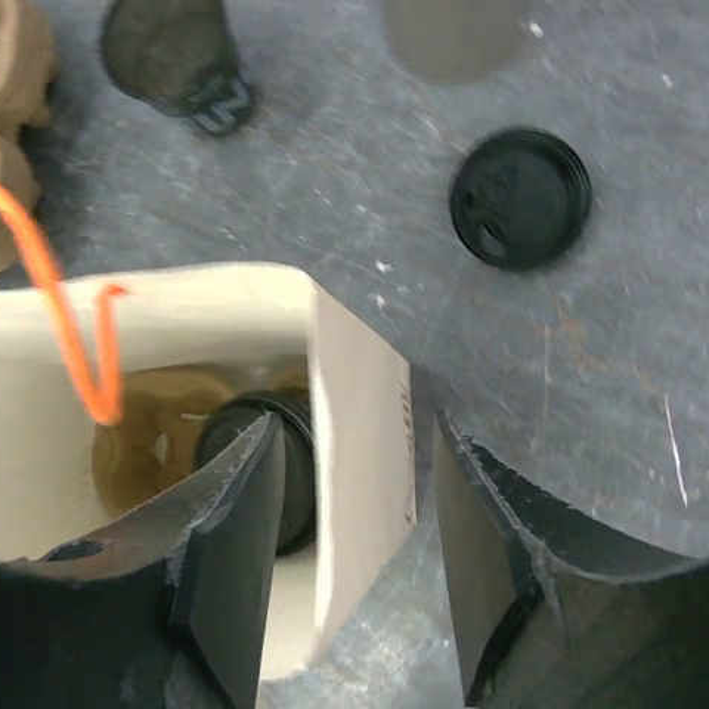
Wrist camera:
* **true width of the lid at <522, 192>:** 9cm
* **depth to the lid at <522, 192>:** 43cm
